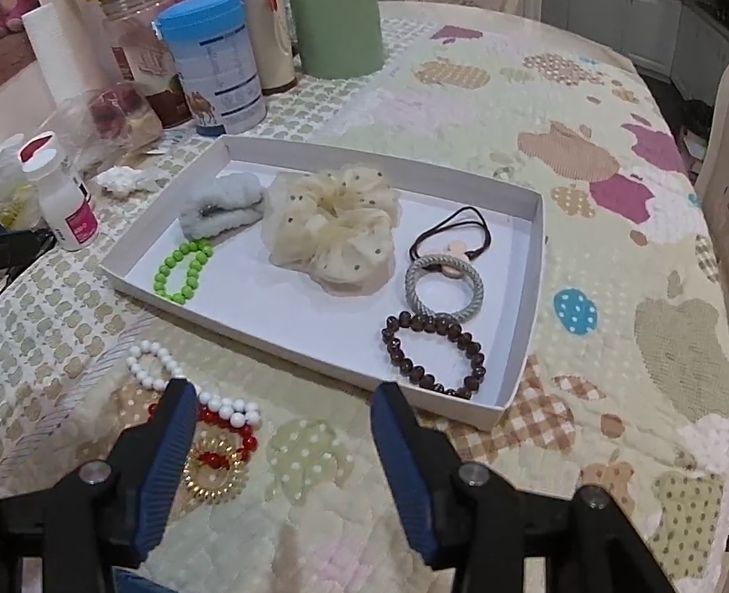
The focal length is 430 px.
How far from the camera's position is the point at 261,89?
0.50 meters

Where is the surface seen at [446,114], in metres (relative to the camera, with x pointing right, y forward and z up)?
(0.110, 0.494, 0.223)

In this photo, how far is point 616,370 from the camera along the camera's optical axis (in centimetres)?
27.8

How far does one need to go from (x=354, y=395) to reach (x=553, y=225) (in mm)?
241

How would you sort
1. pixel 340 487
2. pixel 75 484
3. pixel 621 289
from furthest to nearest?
1. pixel 621 289
2. pixel 340 487
3. pixel 75 484

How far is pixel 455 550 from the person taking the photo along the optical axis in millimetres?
68

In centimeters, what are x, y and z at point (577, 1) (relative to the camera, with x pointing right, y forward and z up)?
(167.3, 226.6, 203.3)

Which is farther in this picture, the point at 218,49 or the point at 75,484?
the point at 218,49

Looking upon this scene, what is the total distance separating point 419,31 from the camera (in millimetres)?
701

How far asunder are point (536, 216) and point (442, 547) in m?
0.34

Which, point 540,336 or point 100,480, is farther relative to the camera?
point 540,336

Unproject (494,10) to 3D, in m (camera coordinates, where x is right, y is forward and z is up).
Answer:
(0.520, 1.234, 0.994)

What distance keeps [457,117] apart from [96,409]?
49.5cm

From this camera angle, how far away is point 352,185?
1.189 feet

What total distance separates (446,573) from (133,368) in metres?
0.26

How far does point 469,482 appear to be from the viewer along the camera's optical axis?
0.260 ft

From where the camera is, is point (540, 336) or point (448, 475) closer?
point (448, 475)

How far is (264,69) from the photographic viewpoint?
51.6cm

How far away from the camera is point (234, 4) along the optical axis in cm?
38.6

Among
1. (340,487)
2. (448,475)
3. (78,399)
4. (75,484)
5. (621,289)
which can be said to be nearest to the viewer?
(75,484)

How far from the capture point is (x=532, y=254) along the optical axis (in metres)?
0.33

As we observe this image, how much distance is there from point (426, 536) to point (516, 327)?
0.25 metres

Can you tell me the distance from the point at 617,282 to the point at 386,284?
0.21 meters
